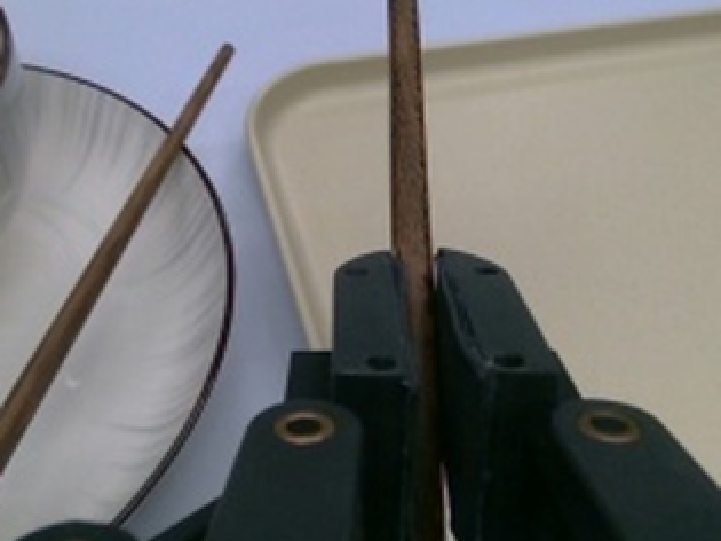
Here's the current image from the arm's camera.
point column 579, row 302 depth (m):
0.215
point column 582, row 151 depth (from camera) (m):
0.257
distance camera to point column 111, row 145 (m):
0.217
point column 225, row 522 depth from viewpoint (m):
0.058
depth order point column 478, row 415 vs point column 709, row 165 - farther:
point column 709, row 165
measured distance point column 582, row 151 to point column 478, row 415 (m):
0.199
